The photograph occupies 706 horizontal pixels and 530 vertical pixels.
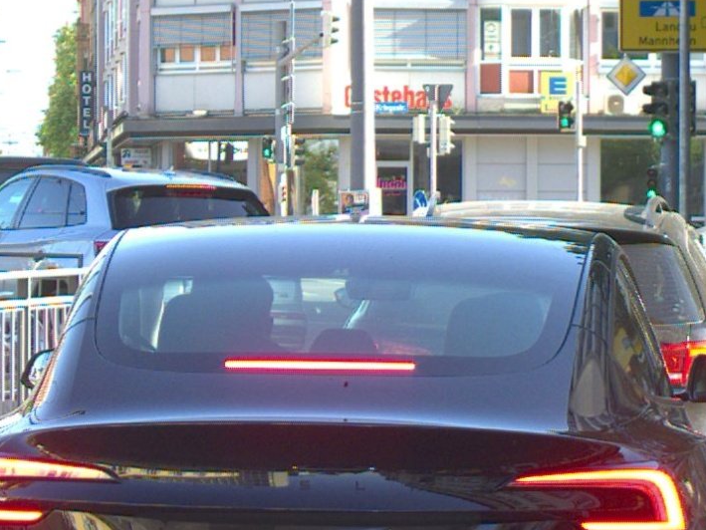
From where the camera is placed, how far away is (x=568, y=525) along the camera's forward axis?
6905 millimetres

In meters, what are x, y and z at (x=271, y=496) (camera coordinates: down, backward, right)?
(0.46, -6.87, -0.16)

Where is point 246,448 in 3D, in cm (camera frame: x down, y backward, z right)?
(37, -687, -21)

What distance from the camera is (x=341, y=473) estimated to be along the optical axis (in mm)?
6855

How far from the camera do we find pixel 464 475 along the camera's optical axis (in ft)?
22.6

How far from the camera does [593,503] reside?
698 centimetres

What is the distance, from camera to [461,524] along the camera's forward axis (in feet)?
22.5

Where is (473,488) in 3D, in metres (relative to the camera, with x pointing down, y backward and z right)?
(0.44, -6.84, 0.24)

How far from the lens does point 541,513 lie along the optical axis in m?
6.81

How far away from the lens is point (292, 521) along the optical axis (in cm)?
689

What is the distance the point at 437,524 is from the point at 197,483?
49 centimetres

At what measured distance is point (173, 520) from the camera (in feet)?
22.9

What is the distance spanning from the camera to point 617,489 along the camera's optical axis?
22.7ft
